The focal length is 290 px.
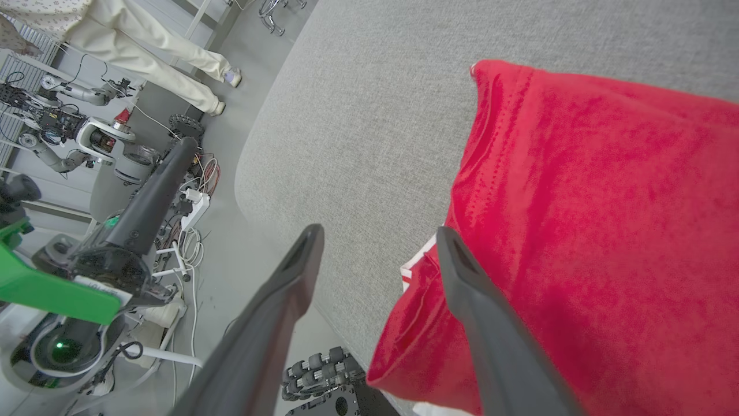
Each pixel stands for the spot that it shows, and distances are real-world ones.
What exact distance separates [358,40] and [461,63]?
0.14 meters

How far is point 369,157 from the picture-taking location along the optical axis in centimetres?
23.0

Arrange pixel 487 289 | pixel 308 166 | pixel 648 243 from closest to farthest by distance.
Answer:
pixel 487 289
pixel 648 243
pixel 308 166

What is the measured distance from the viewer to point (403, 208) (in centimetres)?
19.6

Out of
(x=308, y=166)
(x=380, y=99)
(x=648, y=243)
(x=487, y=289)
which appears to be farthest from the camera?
(x=308, y=166)

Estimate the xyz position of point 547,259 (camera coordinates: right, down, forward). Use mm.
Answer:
(79, 24, 123)

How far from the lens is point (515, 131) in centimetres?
13.9

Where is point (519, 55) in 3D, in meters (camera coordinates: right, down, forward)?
(0.090, -0.089, 0.166)

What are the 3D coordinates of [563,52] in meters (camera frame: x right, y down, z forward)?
(0.106, -0.083, 0.149)

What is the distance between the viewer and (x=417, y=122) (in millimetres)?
205

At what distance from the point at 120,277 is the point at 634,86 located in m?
0.31

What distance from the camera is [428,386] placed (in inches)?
5.01

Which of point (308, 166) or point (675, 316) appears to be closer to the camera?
point (675, 316)

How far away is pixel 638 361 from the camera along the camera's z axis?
0.330 feet

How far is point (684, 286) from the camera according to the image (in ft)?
0.32

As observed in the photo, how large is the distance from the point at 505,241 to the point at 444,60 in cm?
14.3

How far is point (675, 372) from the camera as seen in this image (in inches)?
3.69

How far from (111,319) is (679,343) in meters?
0.29

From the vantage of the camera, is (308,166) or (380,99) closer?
(380,99)

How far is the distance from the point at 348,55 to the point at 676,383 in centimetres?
32.7

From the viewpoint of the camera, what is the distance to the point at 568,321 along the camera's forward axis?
0.375 ft

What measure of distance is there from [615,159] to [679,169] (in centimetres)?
2.1

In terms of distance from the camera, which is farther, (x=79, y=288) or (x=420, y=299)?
(x=79, y=288)
